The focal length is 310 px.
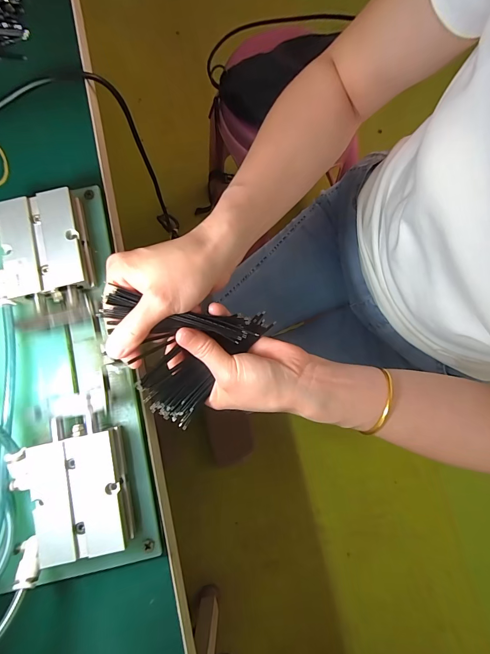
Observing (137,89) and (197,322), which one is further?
(137,89)

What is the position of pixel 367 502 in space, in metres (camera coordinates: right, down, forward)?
(0.372, 0.532, 0.954)

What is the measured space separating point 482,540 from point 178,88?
1.781 m

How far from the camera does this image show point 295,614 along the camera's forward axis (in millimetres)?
897

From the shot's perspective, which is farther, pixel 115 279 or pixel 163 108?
pixel 163 108

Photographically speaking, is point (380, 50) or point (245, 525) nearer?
point (380, 50)

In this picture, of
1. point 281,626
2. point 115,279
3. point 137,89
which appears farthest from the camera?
point 137,89

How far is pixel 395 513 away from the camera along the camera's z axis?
94.3 cm

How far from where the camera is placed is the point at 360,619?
91.6 centimetres

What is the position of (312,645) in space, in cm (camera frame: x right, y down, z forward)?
(19.6, 91.1, 90.2)

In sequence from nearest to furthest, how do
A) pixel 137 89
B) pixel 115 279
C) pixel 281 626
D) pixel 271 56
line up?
pixel 115 279
pixel 271 56
pixel 281 626
pixel 137 89

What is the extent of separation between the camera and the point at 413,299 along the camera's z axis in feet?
1.061

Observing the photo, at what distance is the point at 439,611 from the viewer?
2.953 ft

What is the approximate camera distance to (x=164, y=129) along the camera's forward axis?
3.656 ft

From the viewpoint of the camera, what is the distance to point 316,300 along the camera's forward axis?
1.606 ft

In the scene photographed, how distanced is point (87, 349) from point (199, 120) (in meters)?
1.199

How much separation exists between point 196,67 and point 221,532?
157.3 cm

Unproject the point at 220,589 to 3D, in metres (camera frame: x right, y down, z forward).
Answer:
(-0.067, 0.725, 0.872)

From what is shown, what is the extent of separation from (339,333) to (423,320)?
0.515 feet

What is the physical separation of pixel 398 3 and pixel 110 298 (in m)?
0.273

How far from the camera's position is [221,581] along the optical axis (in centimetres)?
88.0

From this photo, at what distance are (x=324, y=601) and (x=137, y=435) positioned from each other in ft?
3.408

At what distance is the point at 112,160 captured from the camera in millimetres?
798
